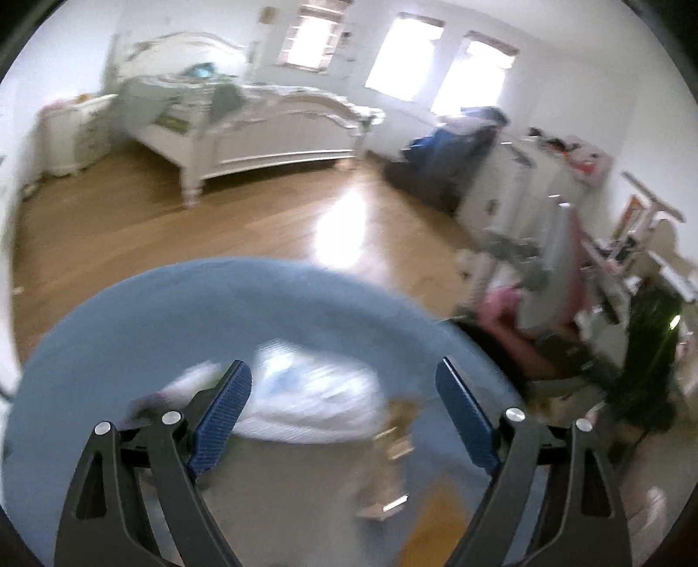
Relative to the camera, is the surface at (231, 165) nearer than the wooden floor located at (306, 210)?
Yes
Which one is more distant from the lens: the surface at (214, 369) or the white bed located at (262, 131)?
The white bed located at (262, 131)
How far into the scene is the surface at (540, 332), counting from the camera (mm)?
582 mm
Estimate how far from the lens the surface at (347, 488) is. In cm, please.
16.1 cm
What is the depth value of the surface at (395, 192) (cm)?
248.6 cm
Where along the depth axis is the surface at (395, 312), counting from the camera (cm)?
30.9 cm
